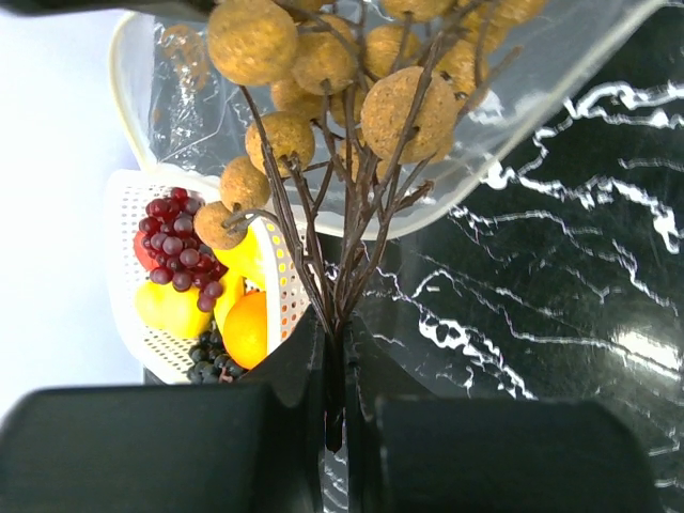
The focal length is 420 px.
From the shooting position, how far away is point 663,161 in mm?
224

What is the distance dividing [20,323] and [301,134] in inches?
25.92

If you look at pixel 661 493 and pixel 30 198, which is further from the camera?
pixel 30 198

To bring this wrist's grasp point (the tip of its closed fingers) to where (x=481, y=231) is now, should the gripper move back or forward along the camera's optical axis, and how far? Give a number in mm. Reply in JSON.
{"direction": "forward", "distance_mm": 148}

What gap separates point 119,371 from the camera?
0.74 m

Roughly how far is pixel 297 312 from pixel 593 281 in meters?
0.23

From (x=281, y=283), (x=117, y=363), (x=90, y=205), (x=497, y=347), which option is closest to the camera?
(x=497, y=347)

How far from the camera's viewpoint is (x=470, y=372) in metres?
0.32

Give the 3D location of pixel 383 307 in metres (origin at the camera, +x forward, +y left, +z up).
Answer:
(0.368, -0.035, -0.041)

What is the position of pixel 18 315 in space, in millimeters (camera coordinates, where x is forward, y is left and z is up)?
(583, 460, -78)

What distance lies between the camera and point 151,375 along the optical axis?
0.75 m

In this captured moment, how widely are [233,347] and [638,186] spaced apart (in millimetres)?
341

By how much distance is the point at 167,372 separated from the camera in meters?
0.51

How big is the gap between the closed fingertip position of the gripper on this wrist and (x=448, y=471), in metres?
0.11

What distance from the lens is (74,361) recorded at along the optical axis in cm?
66.9

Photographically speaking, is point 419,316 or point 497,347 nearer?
point 497,347

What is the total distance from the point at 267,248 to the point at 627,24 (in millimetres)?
265

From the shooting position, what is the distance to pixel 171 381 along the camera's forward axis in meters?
0.49

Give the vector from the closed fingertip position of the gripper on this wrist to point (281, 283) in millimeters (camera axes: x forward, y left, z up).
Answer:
(182, 47, 1)

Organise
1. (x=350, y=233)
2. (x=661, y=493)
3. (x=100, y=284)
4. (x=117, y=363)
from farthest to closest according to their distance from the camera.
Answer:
(x=117, y=363), (x=100, y=284), (x=350, y=233), (x=661, y=493)

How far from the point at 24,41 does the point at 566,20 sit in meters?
0.56

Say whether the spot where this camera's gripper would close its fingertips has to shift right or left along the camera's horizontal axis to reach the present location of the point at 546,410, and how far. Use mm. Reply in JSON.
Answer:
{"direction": "right", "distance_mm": 19}

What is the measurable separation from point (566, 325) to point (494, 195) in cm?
9.8

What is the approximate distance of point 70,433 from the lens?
3.2 centimetres

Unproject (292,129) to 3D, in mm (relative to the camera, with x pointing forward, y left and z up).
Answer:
(123, 15, 39)

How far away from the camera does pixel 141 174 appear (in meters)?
0.47

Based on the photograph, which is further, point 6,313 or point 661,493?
point 6,313
